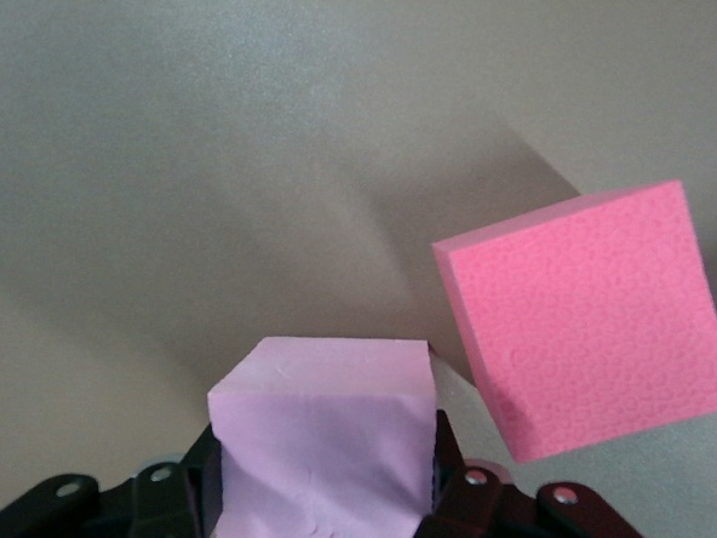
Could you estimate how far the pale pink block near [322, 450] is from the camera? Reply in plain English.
As far as I can tell, the pale pink block near [322, 450] is 12.6 cm from the camera.
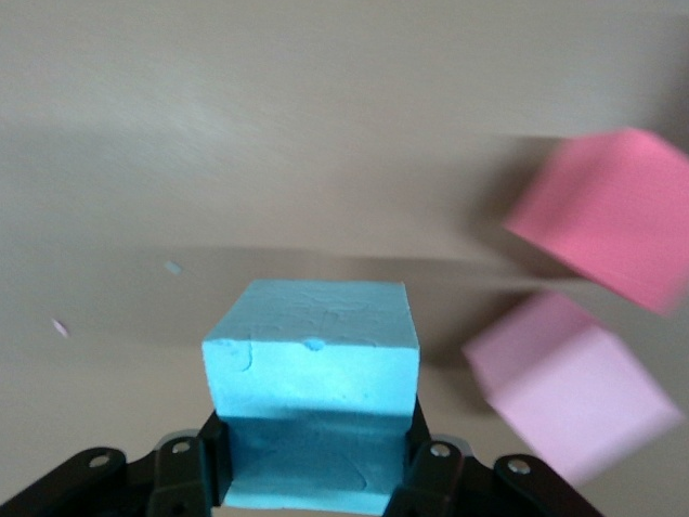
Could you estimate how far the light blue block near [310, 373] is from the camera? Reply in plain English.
As far as I can tell, the light blue block near [310, 373] is 12.0 cm from the camera.
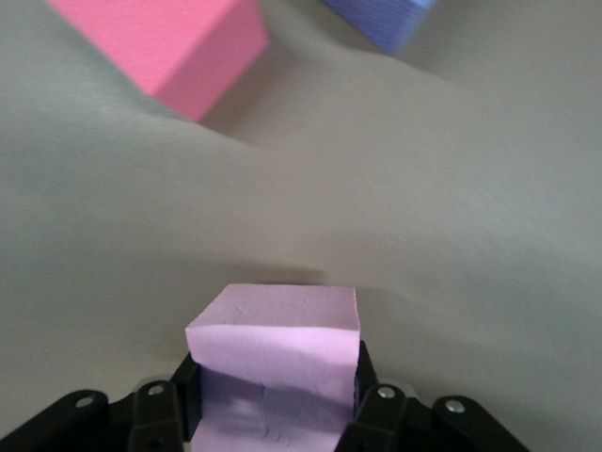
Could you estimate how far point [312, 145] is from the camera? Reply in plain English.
As far as I can tell, point [312, 145] is 20.2 cm from the camera.
